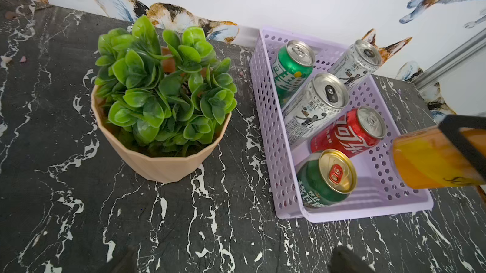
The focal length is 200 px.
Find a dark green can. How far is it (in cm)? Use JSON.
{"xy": [326, 175], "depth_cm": 24.2}
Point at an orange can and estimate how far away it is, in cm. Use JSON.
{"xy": [429, 162], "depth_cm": 22.7}
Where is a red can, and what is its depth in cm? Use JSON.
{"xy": [357, 131], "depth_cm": 30.8}
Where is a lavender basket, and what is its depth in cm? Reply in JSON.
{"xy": [381, 195], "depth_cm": 39.9}
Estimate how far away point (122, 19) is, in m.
0.423
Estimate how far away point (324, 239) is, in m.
0.332
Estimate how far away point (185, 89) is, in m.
0.197
